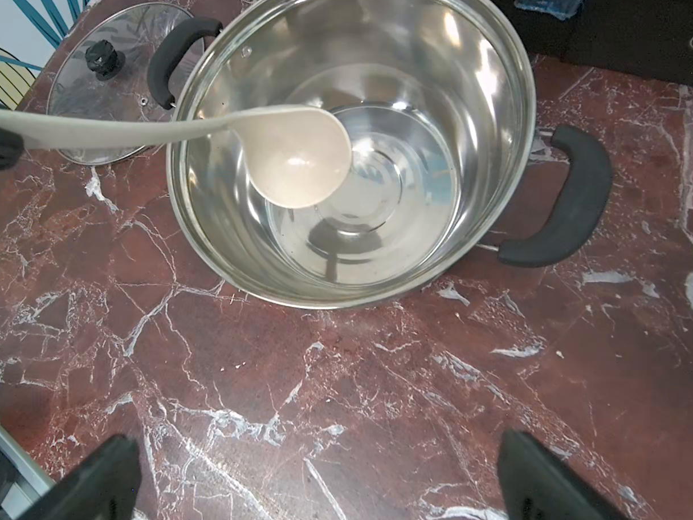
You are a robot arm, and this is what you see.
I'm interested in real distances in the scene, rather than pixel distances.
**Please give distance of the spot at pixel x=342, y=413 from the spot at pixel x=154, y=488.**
about 18.0 cm

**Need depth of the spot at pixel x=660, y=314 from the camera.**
about 30.5 cm

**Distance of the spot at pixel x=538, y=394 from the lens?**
about 30.6 cm

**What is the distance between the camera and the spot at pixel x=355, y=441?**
about 31.9 cm

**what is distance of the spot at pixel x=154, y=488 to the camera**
about 33.8 cm

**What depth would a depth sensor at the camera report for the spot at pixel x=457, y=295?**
about 33.4 cm

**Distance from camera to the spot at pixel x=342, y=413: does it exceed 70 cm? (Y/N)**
N

